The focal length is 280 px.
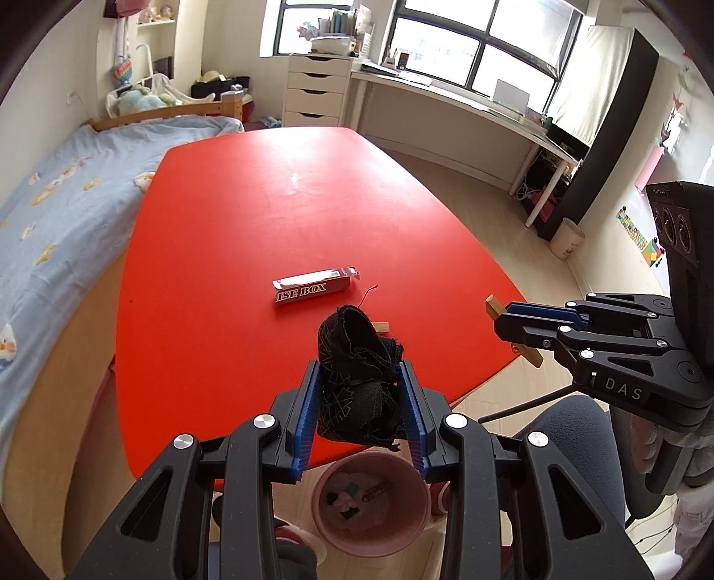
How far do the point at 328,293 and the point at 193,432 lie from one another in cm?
19.6

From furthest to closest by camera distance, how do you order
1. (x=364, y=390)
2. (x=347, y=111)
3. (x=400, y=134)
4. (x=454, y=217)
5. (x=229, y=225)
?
(x=400, y=134) > (x=347, y=111) > (x=454, y=217) > (x=229, y=225) > (x=364, y=390)

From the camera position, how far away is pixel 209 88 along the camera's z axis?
1.271 meters

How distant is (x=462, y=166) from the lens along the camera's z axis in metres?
1.839

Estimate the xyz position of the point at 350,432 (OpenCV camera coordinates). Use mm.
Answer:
(-4, 50, 98)

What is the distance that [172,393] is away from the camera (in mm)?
194

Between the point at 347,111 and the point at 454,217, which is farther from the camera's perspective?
the point at 347,111

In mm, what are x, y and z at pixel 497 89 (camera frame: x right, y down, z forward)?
(968, -1502, 1313)

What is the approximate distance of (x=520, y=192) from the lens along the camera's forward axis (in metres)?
1.775

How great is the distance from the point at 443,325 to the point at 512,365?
75.5 centimetres

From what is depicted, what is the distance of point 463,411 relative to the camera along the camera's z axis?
732 mm

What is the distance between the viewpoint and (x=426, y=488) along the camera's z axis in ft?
1.317

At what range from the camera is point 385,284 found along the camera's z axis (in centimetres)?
32.2

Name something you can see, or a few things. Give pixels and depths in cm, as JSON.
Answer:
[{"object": "pink trash bin", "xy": [371, 504], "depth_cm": 51.6}, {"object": "crumpled black cloth", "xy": [357, 379], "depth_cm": 10.5}]

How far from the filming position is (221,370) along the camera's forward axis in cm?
22.0

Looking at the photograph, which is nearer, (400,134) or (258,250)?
(258,250)

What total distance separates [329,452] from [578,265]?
1.851m

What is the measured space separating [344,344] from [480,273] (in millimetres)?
329
